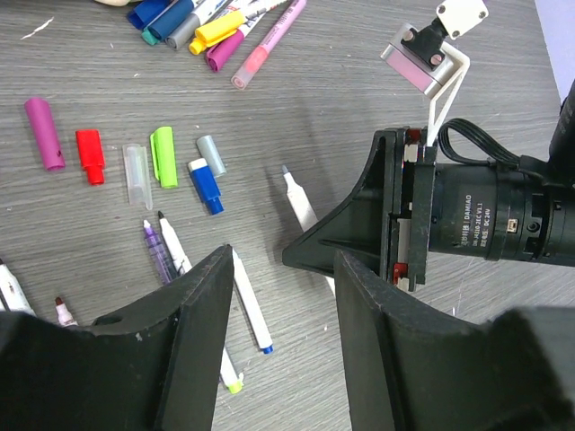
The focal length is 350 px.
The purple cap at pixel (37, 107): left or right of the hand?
left
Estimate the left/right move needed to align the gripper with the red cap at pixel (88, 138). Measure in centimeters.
12 to the left
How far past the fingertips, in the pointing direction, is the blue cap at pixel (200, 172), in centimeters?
10
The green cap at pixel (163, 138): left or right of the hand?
left
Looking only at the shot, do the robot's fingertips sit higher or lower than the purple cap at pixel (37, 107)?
Lower.
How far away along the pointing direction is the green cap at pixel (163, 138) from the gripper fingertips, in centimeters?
11
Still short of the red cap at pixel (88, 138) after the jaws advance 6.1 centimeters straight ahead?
Yes.
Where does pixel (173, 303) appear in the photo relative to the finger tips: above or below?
Below.
